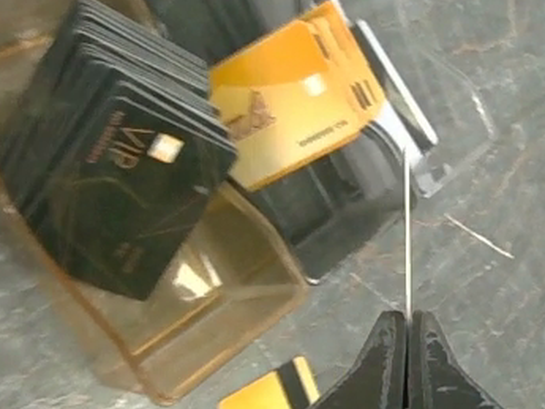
Give the depth of the point at [26, 346] relative to the camera. A rough figure will do. Spell it out.
Answer:
thirty-one centimetres
Tell me how far into the scene the point at [351, 212] sits, measured from the camera. A rough figure will do. Spell it out.
Answer:
thirty-eight centimetres
I'm trying to figure out if the point at [334, 183] or the point at [492, 207] is closer to the camera. Which?
Answer:
the point at [334, 183]
What's the distance to the point at [447, 253] from the camera position? A rough figure will do. Spell it out.
Answer:
forty-three centimetres
What's the depth of the point at [367, 226] in this frame? A rough figure will do. Spell it out.
Answer:
thirty-eight centimetres
Under 60 centimetres from the camera, the point at [19, 250]?
Answer:
yes
